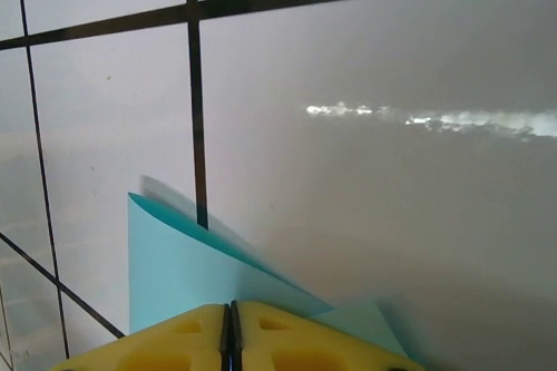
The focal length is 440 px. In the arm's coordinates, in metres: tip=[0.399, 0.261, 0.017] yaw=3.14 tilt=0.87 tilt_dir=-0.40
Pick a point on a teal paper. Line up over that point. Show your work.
Teal paper: at (176, 274)
Where the gripper would land: (250, 316)
Gap right in the picture ≈ -0.023 m
Gap up in the picture ≈ 0.004 m
Picture right, in the arm's axes = (cos(yaw), sin(yaw)) = (cos(3.14), sin(3.14)) = (-1.000, 0.002)
Picture up, in the arm's axes = (-sin(yaw), cos(yaw)) = (-0.002, -1.000)
Move = gap right × picture right + gap up × picture up = -0.023 × (-1.000, 0.002) + 0.004 × (-0.002, -1.000) = (0.023, -0.004) m
Goal = tip + move = (0.399, 0.261) + (0.023, -0.004) = (0.422, 0.257) m
Length of the move = √(0.023² + (-0.004)²) = 0.023 m
Lined up already (within 0.02 m)? 0.023 ≥ 0.02, so no
